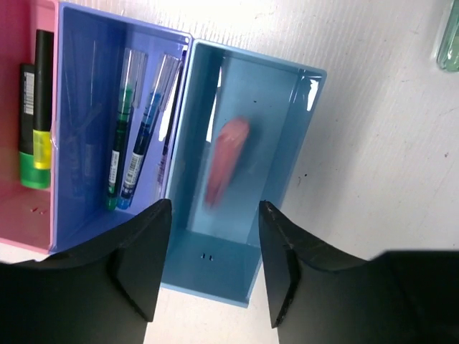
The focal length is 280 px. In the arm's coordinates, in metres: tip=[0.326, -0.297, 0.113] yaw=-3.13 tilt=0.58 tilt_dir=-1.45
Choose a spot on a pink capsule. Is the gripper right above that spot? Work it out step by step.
Pink capsule: at (233, 134)
Spot straight below the gripper: (226, 161)
Gap right in the picture ≈ 0.005 m
Gap up in the picture ≈ 0.023 m
Picture right, in the arm's axes = (cos(yaw), sin(yaw)) = (cos(-3.13), sin(-3.13)) = (-1.000, -0.012)
Picture up, in the arm's axes = (-sin(yaw), cos(yaw)) = (0.012, -1.000)
Move = gap right × picture right + gap up × picture up = 0.005 × (-1.000, -0.012) + 0.023 × (0.012, -1.000) = (-0.005, -0.023) m
New position = tip + move = (0.326, -0.297) + (-0.005, -0.023) = (0.321, -0.320) m
Length of the move = √((-0.005)² + (-0.023)²) = 0.024 m
Lined up (within 0.02 m)? 0.024 ≥ 0.02, so no
